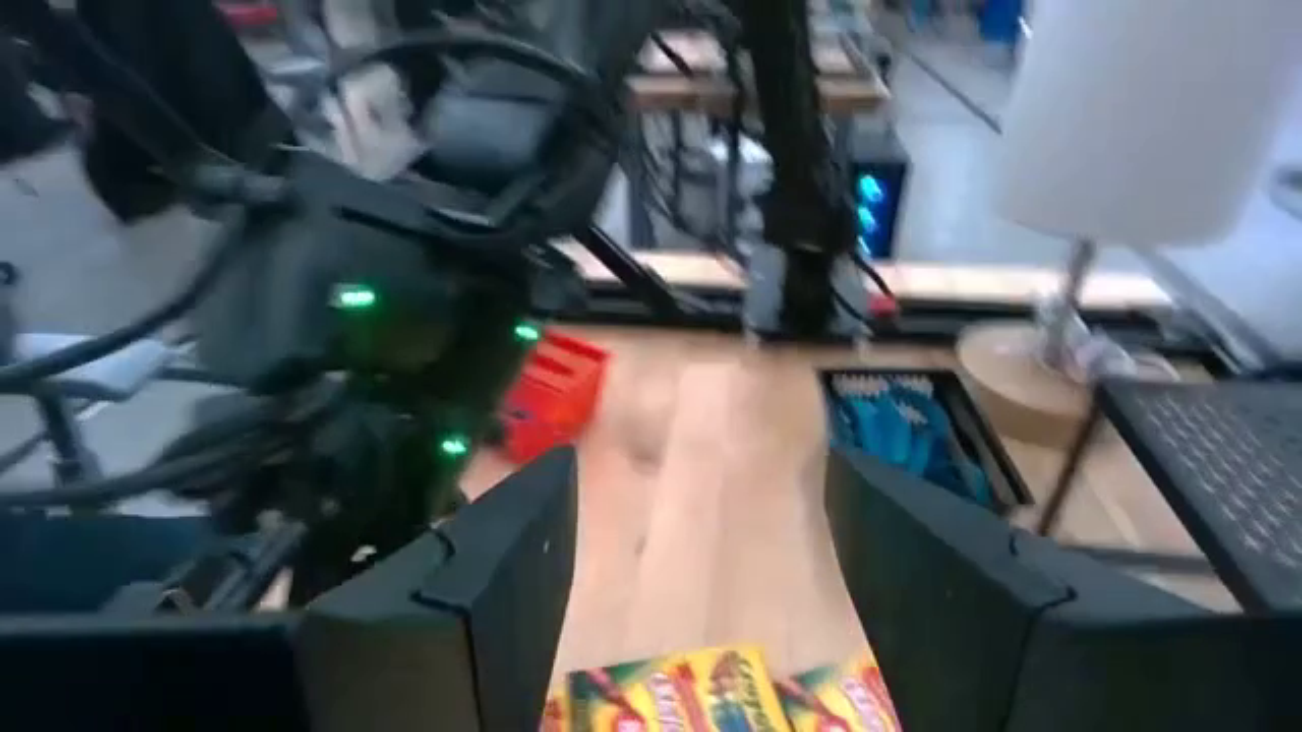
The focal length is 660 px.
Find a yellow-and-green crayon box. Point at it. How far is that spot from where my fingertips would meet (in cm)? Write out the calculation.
Where the fingertips would meet: pixel (712, 474), depth ≈ 10.9 cm
Yellow-and-green crayon box: pixel (702, 690), depth ≈ 34.0 cm
Forward = object depth - fingertip depth = 34.0 - 10.9 = 23.1 cm
Right of the fingertips ≈ 1.8 cm
Down from the fingertips ≈ 15.1 cm
Total distance = √(forward² + right² + down²) = √(23.1² + 1.8² + 15.1²) = 27.7 cm
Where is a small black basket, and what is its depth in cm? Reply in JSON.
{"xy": [847, 383], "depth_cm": 53.4}
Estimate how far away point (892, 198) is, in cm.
247.0
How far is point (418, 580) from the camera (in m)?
0.06
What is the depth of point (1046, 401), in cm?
51.5
